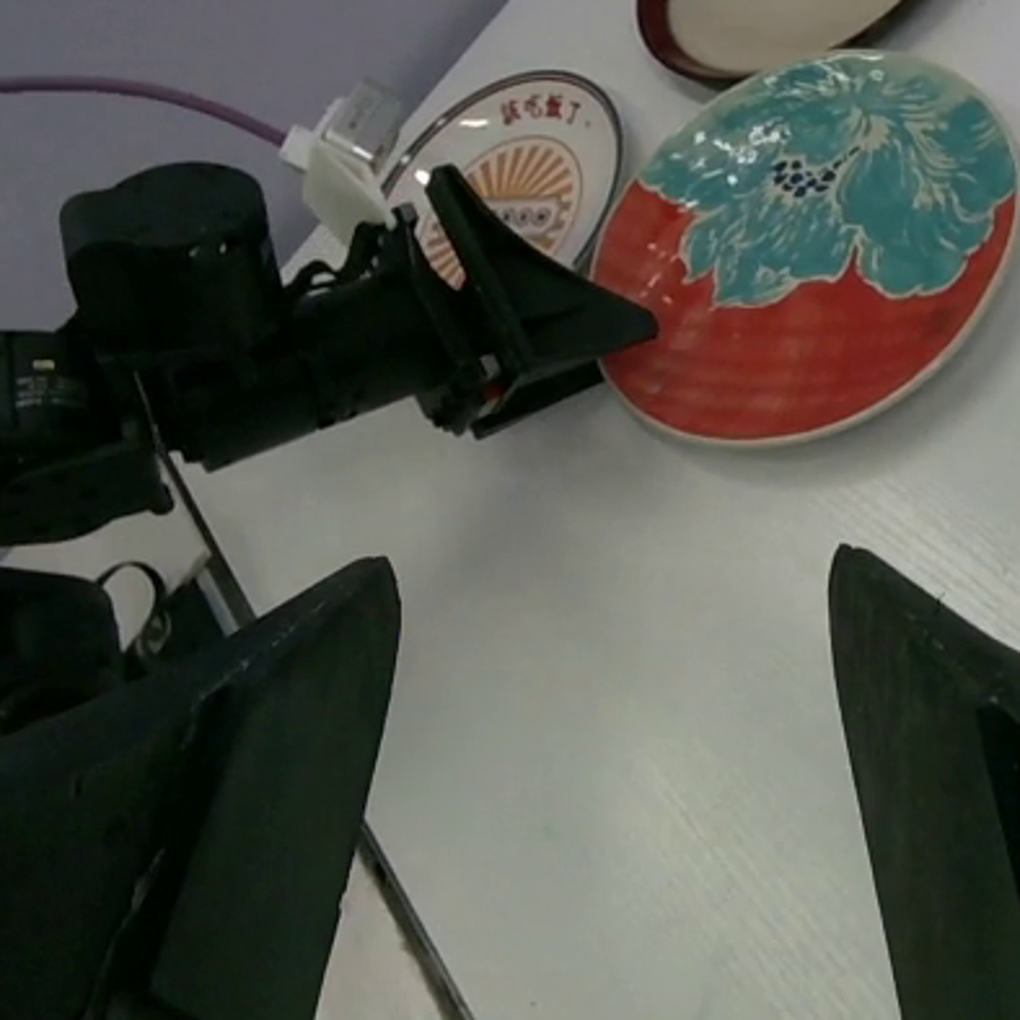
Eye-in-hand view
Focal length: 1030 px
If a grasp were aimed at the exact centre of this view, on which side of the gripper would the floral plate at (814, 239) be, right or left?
right
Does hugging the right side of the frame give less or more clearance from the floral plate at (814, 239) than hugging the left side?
less
